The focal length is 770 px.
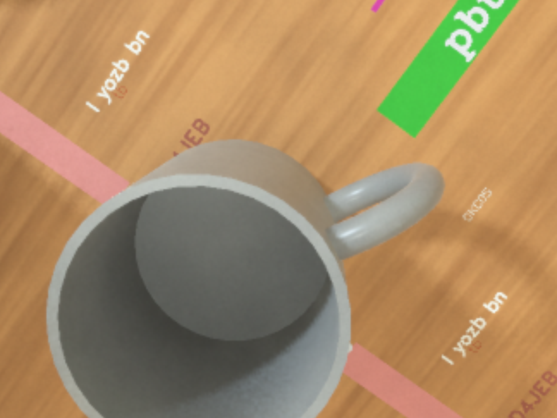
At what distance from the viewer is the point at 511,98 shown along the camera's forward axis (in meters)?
0.276

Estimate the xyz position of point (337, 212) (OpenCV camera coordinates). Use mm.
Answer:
(20, 1, 259)

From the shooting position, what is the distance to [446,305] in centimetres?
29.1

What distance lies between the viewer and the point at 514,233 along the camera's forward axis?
285 millimetres

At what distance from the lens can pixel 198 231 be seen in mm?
286

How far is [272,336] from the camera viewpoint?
289 mm

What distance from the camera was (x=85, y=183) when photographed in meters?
0.289

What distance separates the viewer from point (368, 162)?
28.3 centimetres

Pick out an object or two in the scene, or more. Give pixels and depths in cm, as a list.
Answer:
- mug (219, 298): 29.1 cm

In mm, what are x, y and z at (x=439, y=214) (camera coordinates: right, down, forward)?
(60, 2, 285)

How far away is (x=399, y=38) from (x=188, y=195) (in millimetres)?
95

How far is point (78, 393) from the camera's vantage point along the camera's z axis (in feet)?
0.673
